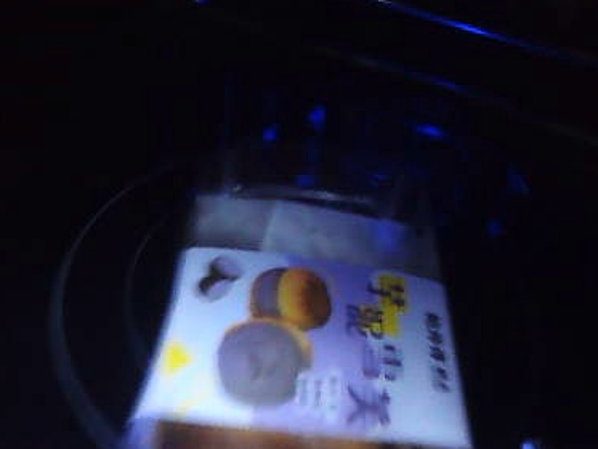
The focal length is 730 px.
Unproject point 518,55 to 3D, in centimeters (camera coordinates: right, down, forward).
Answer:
(9.6, -7.3, 31.1)

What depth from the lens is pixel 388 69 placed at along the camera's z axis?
1.022ft

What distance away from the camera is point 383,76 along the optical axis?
311 millimetres

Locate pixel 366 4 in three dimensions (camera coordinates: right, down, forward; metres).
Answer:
(0.031, -0.101, 0.327)

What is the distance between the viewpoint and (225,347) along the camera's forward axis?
14.6 cm

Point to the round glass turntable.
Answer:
(95, 308)

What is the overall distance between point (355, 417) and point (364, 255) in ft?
0.138

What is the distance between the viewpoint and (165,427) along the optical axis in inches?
5.36

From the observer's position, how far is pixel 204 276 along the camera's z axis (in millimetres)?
159

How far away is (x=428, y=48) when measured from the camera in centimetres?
31.5

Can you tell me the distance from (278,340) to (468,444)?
41 millimetres

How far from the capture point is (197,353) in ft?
0.473

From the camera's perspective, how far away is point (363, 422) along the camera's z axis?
140 mm
